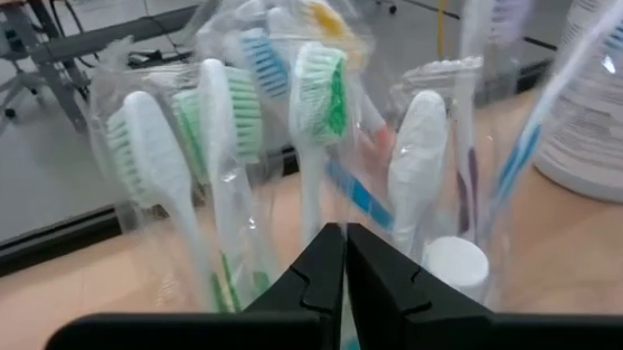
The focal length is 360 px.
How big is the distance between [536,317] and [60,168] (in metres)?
2.444

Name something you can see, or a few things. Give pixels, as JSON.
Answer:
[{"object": "wrapped toothbrushes", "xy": [311, 169]}]

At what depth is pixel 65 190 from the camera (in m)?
1.834

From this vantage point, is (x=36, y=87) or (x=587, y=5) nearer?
(x=587, y=5)

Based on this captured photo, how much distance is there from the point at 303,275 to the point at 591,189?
0.912ft

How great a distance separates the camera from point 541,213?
0.858ft

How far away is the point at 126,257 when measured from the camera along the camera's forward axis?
27.6cm

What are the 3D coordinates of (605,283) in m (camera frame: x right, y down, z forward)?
(0.174, 0.064, 0.214)

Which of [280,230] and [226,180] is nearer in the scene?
[226,180]

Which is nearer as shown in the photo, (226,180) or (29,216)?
(226,180)

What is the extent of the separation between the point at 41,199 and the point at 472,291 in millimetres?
2193

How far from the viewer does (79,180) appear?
74.38 inches

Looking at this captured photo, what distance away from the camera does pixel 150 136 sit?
0.098m

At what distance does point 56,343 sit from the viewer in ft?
0.119

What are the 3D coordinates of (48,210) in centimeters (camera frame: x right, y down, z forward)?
(-127.0, 17.3, 172.6)

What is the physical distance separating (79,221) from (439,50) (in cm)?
260.6

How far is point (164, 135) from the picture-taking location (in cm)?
10.1

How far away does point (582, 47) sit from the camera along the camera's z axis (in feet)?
0.468
